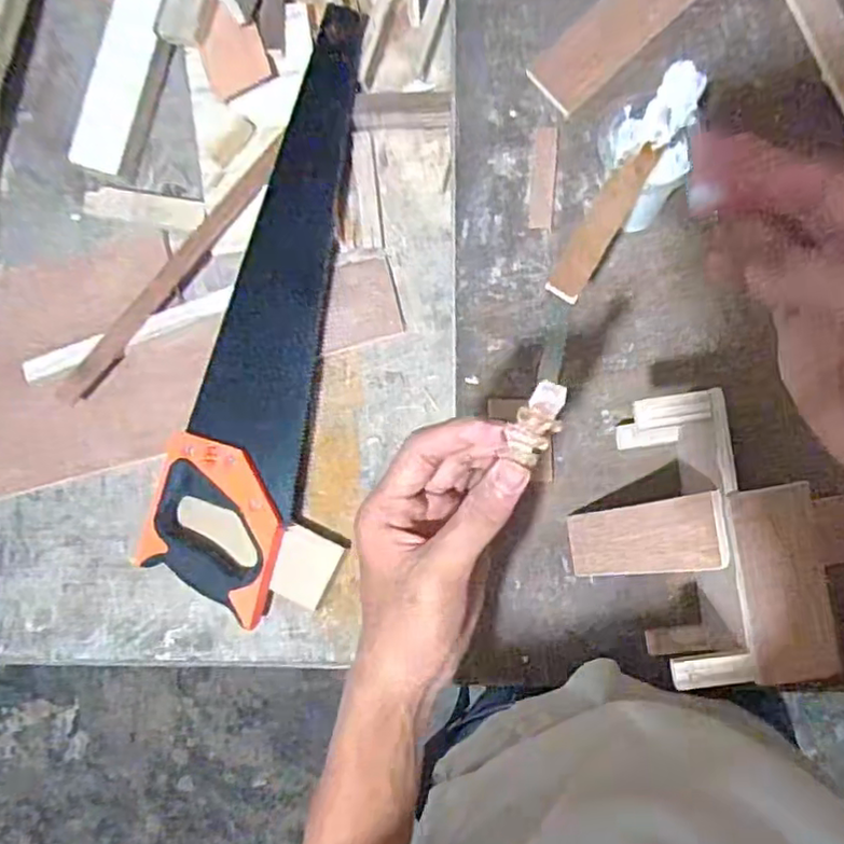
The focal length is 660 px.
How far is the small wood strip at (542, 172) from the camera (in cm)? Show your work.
Opposite edges: (545, 126), (538, 230)
Physical size ≈ 8.5 cm
Size in the image = √((545 − 538)² + (230 − 126)²) = 104 px
Distance = focal length × physical size ÷ size in the image = 660 × 8.5 ÷ 104 = 53.9 cm
